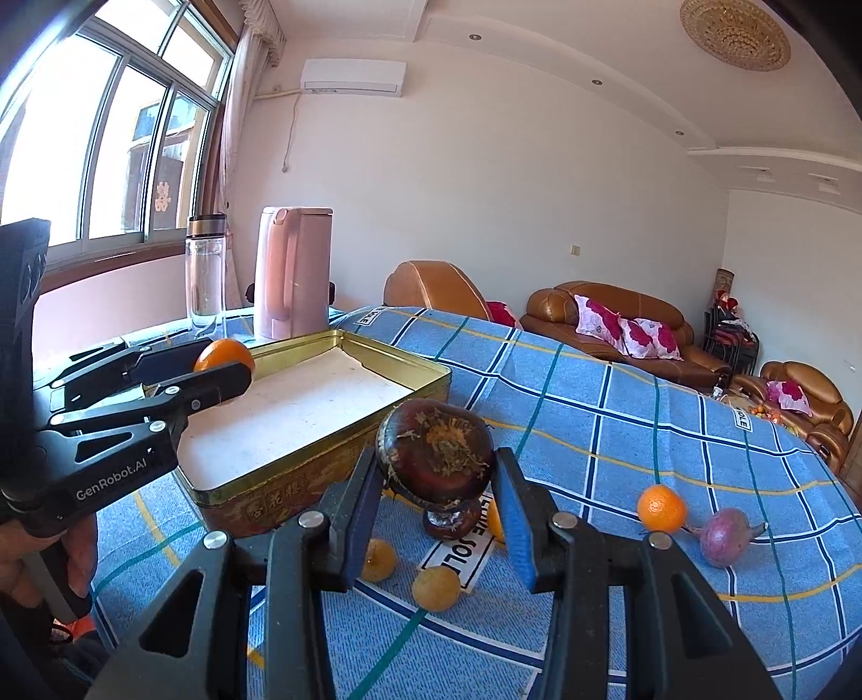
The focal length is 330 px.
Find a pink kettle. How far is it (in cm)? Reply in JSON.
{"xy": [294, 239], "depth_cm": 42.6}
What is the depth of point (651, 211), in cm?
258.6
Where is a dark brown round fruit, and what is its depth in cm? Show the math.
Pixel: (435, 448)
Edges: (377, 436), (490, 474)
Size in the image = √((490 − 377)² + (474 − 436)²) = 119 px
True size ≈ 3.9 cm
Depth = focal length × true size ÷ size in the image = 330 × 3.9 ÷ 119 = 10.8 cm
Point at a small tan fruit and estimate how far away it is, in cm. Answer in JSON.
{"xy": [435, 587], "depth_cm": 15.0}
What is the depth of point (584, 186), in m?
2.426
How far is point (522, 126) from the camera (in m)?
2.145
